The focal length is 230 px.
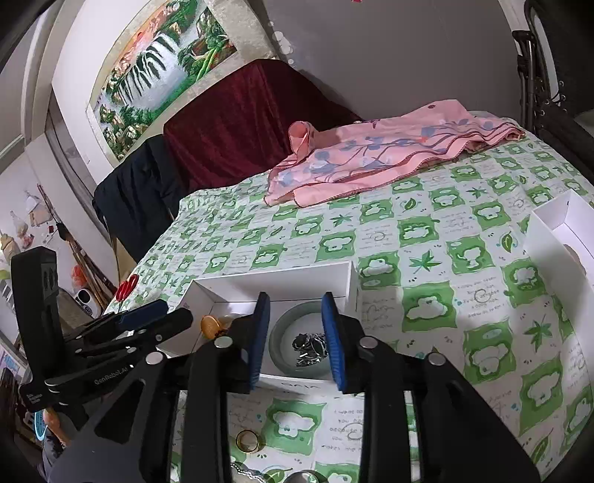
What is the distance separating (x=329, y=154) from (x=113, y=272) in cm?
283.9

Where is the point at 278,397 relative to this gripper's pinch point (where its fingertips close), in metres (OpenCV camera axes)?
(-0.014, 0.085, 0.021)

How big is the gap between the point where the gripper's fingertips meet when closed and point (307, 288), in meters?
0.073

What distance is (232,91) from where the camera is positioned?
45.9 cm

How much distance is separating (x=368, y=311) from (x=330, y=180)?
222 mm

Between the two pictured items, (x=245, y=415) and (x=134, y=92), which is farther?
(x=134, y=92)

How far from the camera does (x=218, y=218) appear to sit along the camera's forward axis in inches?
19.44

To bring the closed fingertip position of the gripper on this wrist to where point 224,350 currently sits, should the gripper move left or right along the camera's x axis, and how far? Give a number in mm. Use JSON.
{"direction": "left", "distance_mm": 27}

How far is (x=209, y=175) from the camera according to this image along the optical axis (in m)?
0.638

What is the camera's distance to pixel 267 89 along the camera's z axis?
432mm

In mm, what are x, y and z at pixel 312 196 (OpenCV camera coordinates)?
(27, -71, 344)

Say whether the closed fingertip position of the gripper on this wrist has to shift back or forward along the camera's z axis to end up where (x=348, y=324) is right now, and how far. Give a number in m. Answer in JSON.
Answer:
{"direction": "back", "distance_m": 0.036}

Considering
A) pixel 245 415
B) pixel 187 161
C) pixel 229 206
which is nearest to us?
pixel 245 415

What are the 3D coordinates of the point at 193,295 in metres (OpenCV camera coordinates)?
(-0.118, 0.061, 0.242)

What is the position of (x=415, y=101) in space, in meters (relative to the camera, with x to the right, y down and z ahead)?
(0.357, -0.419, 0.510)

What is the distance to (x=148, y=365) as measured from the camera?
60 millimetres

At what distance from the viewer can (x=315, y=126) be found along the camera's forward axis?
0.558m

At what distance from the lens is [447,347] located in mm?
123

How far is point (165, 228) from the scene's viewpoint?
856mm

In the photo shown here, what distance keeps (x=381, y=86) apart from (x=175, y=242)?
0.713 m

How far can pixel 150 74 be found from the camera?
0.591 m

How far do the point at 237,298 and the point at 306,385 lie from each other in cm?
14.9

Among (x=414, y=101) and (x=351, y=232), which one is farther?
(x=414, y=101)

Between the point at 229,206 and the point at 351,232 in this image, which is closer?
the point at 351,232

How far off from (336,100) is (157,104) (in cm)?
72.6

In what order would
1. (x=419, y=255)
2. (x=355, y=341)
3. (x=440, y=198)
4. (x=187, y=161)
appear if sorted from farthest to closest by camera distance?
(x=187, y=161) > (x=440, y=198) > (x=419, y=255) > (x=355, y=341)

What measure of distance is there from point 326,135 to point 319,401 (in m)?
0.594
